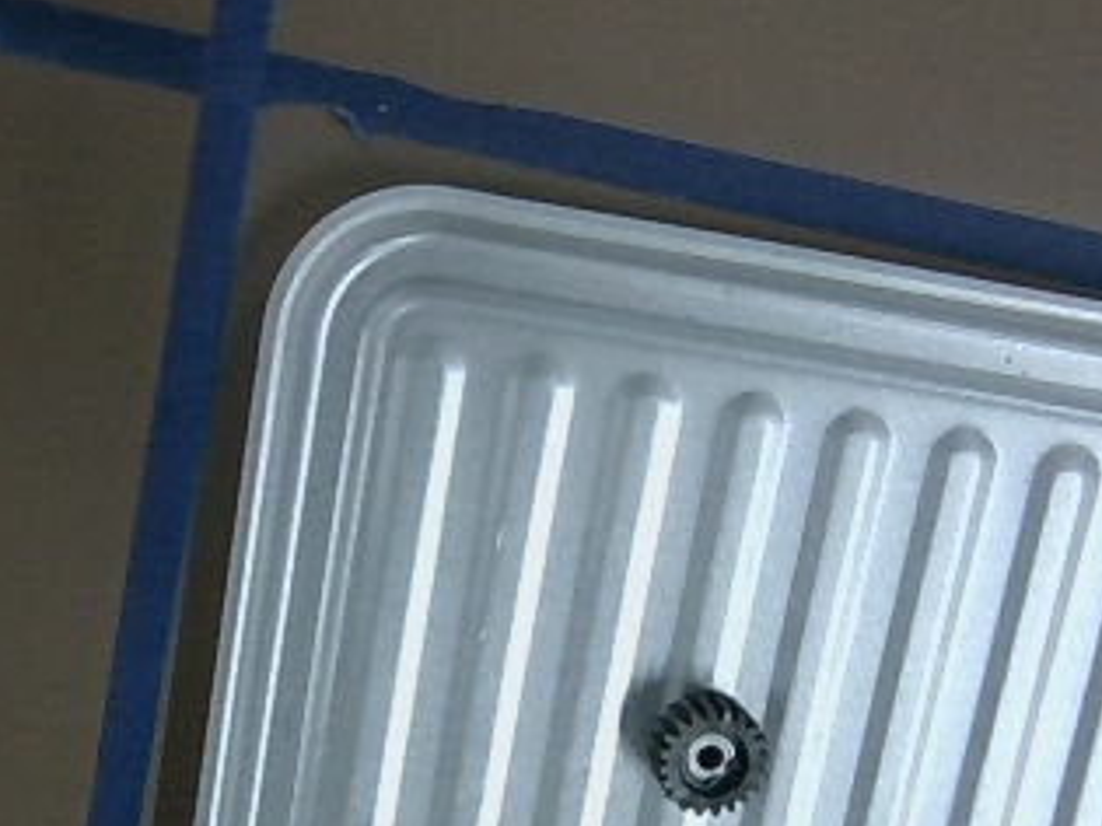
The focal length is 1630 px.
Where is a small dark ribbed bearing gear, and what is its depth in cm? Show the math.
Pixel: (708, 747)
Edge pixels: (664, 710), (751, 797)
Size in the image = sqrt((751 - 664)**2 + (797 - 710)**2) = 123 px
Physical size ~ 2.3 cm
Distance = focal length * physical size / size in the image = 1630 * 2.3 / 123 = 30.5 cm
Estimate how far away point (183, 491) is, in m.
0.300
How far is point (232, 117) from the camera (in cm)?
28.5
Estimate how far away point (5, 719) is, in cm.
30.9
